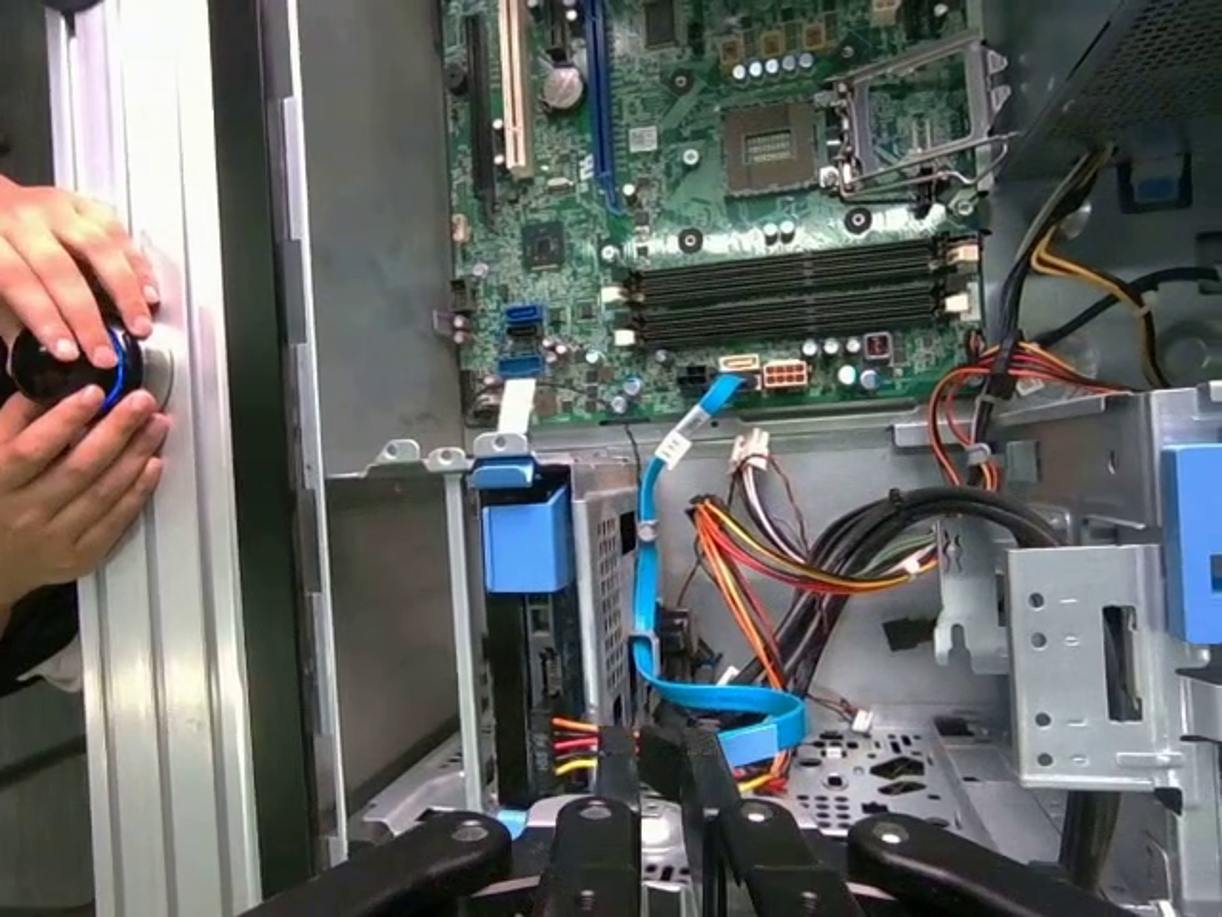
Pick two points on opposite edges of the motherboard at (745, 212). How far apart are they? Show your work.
Physical size ≈ 24.1 cm
Opposite edges: (453, 212), (972, 212)
Size in pixels = 972 - 453 = 519 px
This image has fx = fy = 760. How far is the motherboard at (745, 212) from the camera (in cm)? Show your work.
Depth = focal length · physical size / size in pixels = 760 · 24.1 / 519 = 35.3 cm
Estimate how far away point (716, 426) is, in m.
0.359
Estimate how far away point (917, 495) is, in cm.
28.7
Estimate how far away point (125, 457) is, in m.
0.424
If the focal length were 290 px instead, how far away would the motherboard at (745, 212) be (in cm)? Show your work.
Depth = focal length · physical size / size in pixels = 290 · 24.1 / 519 = 13.5 cm
